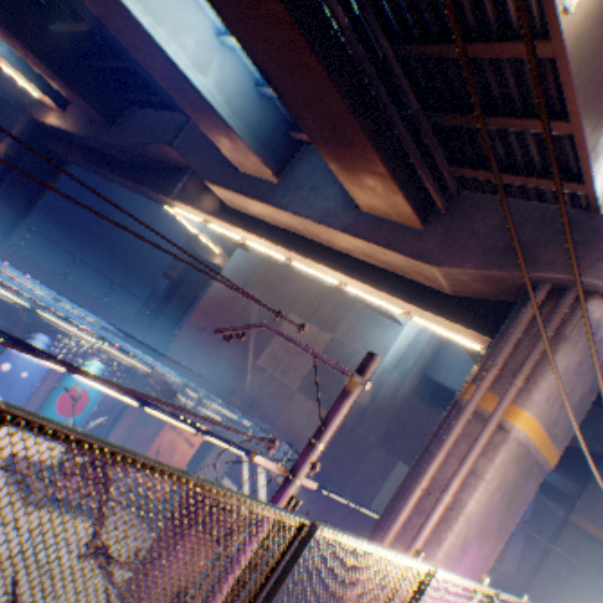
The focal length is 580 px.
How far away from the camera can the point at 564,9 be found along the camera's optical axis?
8102 mm

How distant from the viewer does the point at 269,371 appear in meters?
27.6

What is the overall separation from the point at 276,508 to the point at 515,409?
8.84 meters

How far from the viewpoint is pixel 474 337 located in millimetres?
13812

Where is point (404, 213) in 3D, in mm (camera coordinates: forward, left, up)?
(13728, -2420, 2084)

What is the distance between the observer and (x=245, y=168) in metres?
18.2

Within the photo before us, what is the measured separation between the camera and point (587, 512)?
864 inches

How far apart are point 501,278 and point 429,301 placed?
7.67 feet

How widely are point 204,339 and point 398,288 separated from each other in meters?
17.8

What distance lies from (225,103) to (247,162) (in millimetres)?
2570

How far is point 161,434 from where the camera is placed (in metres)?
28.0

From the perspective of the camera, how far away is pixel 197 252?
42.5m

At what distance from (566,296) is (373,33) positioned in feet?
20.5

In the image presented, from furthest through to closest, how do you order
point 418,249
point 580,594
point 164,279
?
point 164,279 > point 580,594 > point 418,249

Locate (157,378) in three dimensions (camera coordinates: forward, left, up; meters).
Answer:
(18.24, 4.60, -2.47)

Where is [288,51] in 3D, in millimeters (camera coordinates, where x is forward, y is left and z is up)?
(10301, 235, 4453)

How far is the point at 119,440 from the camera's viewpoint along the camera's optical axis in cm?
3059

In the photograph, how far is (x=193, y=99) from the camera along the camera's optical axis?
51.0 feet

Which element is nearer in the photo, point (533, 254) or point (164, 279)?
point (533, 254)

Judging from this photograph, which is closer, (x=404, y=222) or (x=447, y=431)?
(x=447, y=431)

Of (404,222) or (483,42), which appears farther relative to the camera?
(404,222)

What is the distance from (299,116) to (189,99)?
471 centimetres

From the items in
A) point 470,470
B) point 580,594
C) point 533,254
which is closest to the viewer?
point 470,470
